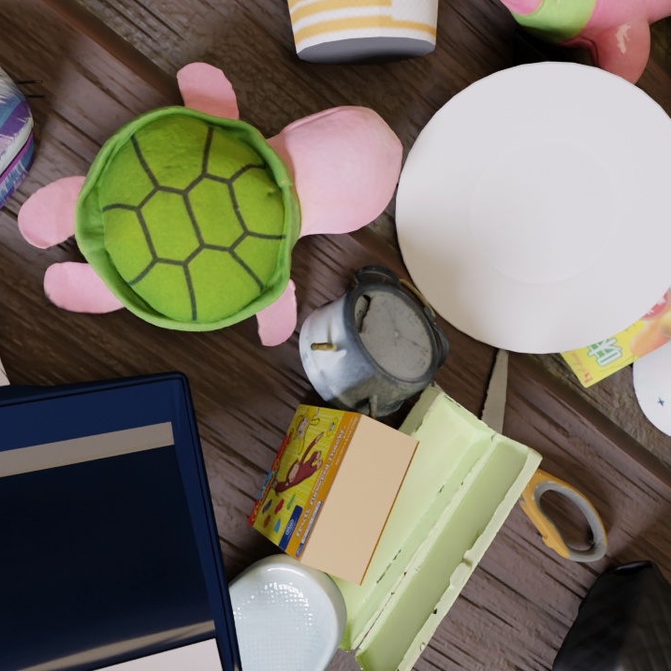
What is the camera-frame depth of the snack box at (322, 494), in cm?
54.2
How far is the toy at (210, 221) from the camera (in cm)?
54.3
